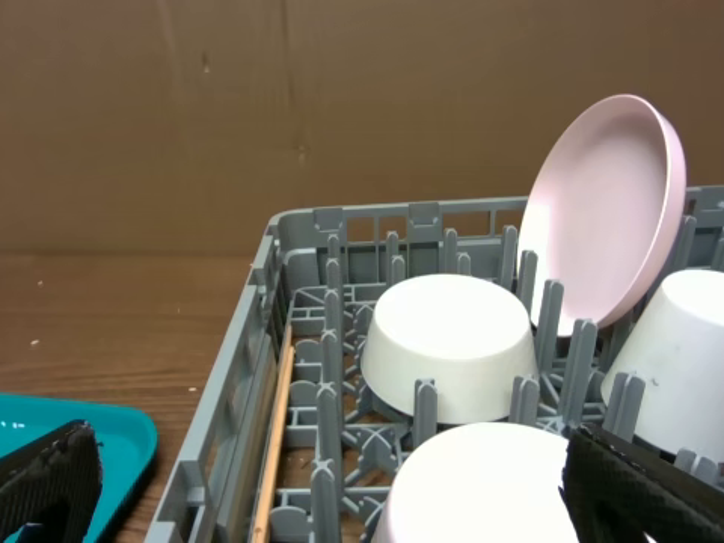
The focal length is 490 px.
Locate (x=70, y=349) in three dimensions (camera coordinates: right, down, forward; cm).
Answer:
(-28.8, 7.7, 46.3)

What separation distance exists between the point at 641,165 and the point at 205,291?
44.5 centimetres

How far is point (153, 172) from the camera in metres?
0.618

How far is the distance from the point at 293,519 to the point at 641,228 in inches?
11.47

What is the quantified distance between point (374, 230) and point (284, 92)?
0.209m

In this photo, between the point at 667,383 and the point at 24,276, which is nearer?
the point at 667,383

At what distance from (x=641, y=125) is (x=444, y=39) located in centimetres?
25.1

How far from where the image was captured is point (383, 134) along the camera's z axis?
22.60 inches

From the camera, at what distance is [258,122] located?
1.902 ft

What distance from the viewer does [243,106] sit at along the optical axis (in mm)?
573

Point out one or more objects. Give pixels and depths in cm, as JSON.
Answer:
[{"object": "chopsticks", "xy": [275, 439], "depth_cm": 31.0}]

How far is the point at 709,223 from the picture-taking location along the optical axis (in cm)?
49.3

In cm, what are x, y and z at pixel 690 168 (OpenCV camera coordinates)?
(36.5, -11.5, 56.5)

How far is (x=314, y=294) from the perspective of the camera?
49.8cm

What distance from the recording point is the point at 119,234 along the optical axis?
0.661 m

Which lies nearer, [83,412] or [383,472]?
[383,472]

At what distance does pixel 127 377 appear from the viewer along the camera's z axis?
0.418 metres

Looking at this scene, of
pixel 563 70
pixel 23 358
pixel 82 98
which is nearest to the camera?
pixel 23 358
